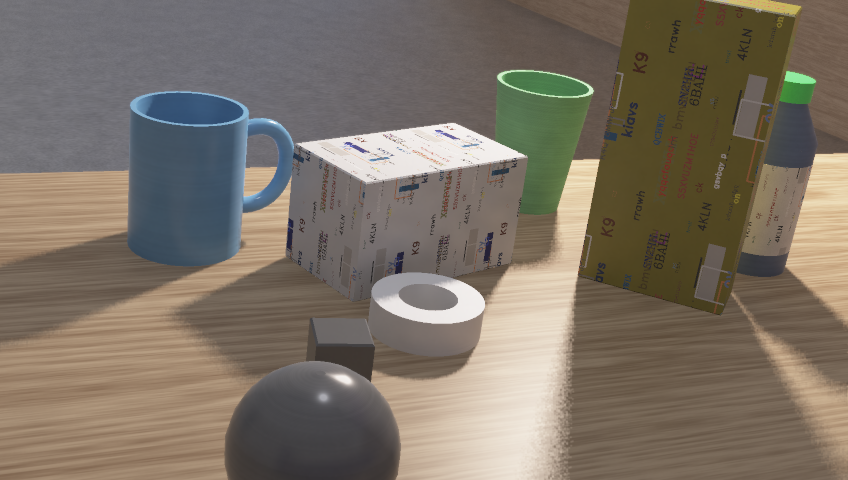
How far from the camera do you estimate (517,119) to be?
0.755 meters

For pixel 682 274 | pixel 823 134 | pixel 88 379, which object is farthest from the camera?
pixel 823 134

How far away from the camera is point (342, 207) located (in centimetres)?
61.5

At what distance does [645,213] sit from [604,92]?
10.206ft

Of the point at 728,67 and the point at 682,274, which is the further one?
the point at 682,274

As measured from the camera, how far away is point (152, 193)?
0.625 m

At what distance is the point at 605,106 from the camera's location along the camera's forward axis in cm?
354.0

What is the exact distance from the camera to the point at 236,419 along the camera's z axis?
414mm

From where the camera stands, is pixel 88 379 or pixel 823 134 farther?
pixel 823 134

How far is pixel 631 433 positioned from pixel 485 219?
18.2 centimetres

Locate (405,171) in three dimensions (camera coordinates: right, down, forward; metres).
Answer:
(-0.010, -0.038, 0.619)

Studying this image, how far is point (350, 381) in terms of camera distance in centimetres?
41.6

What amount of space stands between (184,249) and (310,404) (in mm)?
258

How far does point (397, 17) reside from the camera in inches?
173.33

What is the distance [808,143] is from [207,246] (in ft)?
1.222

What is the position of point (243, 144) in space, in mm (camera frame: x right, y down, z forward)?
(-102, -54, 638)

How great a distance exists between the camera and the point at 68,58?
130.06 inches
